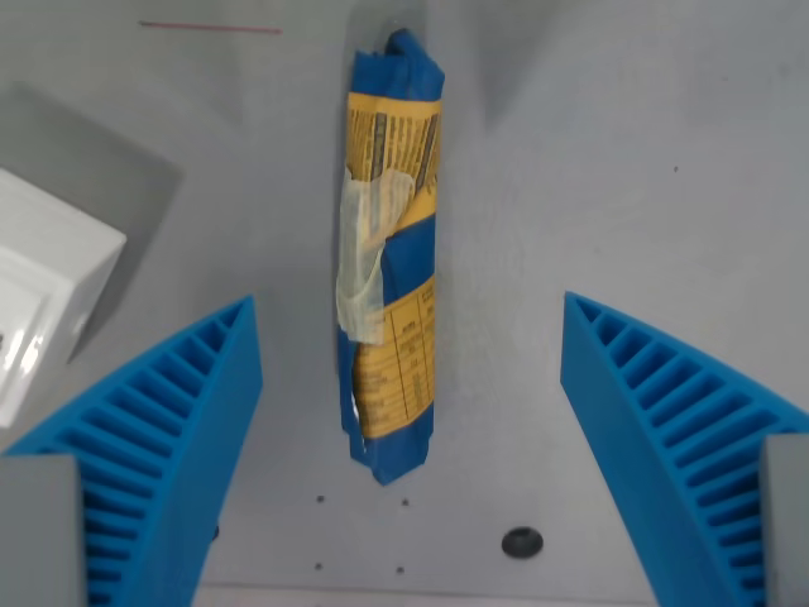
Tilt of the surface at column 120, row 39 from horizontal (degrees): 0
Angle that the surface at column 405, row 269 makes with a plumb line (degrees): 42
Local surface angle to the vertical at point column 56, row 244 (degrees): 1
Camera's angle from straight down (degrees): 24
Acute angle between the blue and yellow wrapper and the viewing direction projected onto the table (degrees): 0
